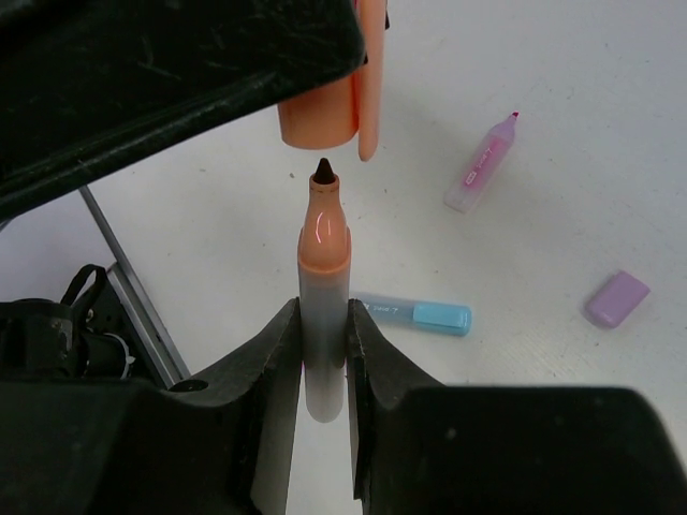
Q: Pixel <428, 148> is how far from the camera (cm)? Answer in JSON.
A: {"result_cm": 40.2}
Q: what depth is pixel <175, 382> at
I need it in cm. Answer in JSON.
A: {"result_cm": 41.6}
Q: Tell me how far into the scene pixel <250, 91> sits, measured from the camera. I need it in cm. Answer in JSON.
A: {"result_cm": 6.4}
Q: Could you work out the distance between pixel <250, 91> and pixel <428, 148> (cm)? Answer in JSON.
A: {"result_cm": 36.1}
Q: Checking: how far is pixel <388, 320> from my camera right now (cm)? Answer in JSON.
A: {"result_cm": 35.8}
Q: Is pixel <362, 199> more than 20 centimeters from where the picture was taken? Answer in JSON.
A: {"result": true}
